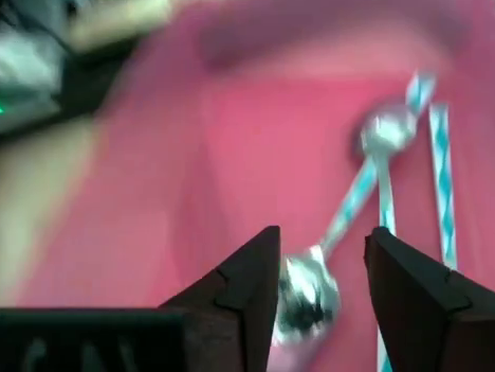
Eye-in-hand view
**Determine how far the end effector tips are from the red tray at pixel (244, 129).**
14.5 cm

